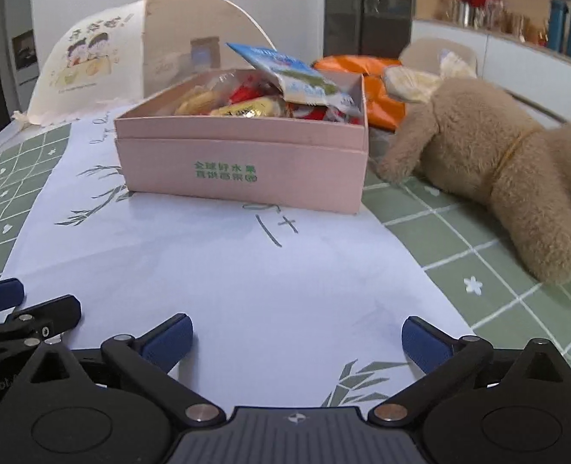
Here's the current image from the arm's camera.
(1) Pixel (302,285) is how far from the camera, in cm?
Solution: 18 centimetres
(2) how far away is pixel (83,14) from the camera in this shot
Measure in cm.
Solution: 123 centimetres
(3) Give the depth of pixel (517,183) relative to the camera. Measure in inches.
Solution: 7 inches
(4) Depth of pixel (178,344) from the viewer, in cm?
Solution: 12 centimetres
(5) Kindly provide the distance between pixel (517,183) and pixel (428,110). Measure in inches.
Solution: 4 inches
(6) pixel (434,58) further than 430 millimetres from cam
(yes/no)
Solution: yes
